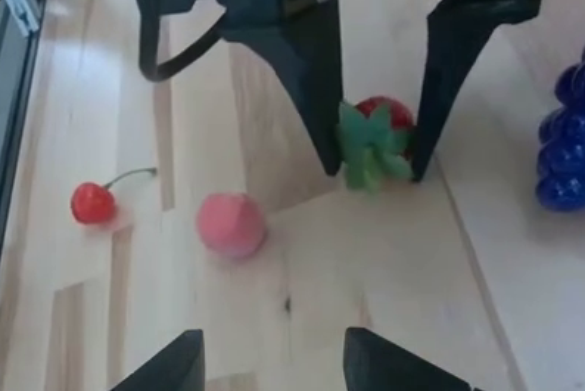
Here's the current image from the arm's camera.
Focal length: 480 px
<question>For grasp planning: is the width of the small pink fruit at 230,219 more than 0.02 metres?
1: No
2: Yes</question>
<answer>2: Yes</answer>
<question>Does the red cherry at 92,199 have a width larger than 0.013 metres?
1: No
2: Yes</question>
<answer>2: Yes</answer>
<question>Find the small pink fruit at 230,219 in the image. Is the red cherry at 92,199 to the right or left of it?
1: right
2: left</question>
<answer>2: left</answer>
